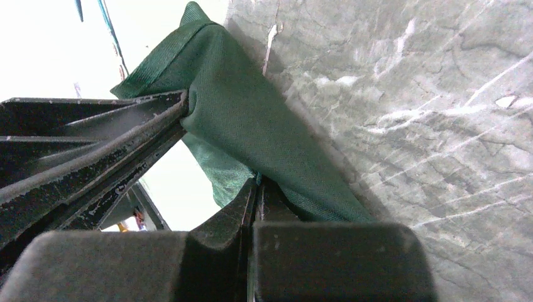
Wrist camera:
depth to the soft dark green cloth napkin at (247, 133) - 113 millimeters
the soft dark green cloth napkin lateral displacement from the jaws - Left: 4 millimeters
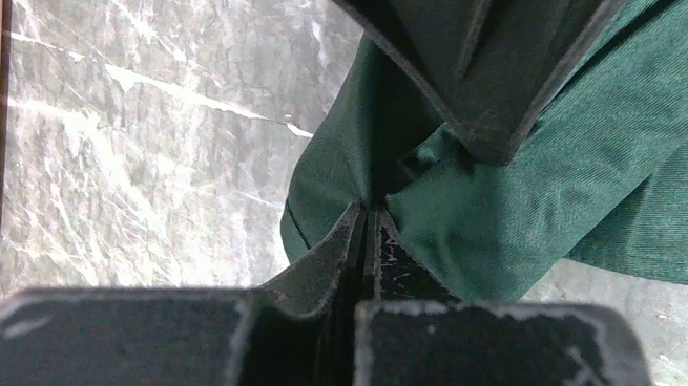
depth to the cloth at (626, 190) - 138 millimeters
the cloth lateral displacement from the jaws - Right: 79 millimeters
